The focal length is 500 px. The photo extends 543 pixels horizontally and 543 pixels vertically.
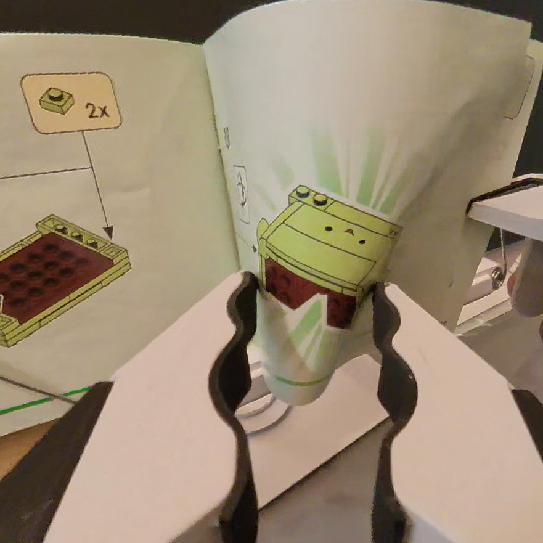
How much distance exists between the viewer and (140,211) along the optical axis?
6.17 inches

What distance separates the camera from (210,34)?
0.17 m

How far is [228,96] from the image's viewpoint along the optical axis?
144mm

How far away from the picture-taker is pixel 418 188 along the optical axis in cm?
13.4

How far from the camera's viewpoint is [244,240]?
149mm

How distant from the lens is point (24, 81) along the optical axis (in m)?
0.14

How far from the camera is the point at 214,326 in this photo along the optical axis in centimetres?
11.0

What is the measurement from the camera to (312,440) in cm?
32.3
